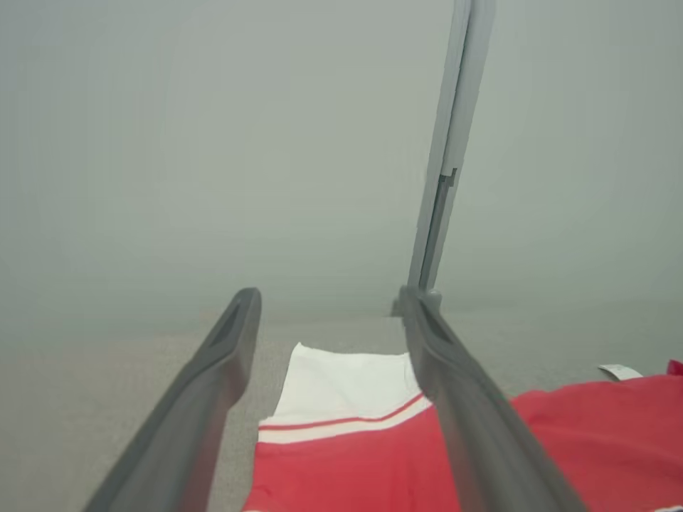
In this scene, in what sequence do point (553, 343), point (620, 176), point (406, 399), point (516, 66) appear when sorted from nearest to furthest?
point (406, 399) < point (553, 343) < point (516, 66) < point (620, 176)

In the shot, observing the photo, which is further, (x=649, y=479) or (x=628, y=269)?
(x=628, y=269)

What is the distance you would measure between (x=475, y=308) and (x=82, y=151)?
2.699ft

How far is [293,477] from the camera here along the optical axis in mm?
226

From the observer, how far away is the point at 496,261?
79.0cm

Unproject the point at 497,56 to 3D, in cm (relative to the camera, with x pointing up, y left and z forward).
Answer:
(35.9, -28.1, 63.5)

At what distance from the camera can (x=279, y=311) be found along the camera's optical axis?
2.241 ft

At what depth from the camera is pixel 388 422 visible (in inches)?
10.83

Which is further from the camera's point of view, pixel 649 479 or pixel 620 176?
pixel 620 176

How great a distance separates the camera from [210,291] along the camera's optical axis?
2.078 feet

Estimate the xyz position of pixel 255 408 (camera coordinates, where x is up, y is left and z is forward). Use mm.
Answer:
(-129, 72, 286)

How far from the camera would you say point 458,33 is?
1.997 ft

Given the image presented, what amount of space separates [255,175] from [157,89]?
185mm

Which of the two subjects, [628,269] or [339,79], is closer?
[339,79]

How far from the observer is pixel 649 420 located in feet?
0.927

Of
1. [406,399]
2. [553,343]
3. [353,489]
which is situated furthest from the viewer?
[553,343]

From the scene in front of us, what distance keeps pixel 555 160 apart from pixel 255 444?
2.564 feet

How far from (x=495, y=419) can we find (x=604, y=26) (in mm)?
878

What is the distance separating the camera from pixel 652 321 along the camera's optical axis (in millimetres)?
470

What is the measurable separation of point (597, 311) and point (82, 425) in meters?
0.617

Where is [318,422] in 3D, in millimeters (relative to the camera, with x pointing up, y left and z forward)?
(-133, 18, 270)

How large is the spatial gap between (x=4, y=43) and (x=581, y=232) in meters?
1.109

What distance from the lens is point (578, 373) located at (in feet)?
1.129
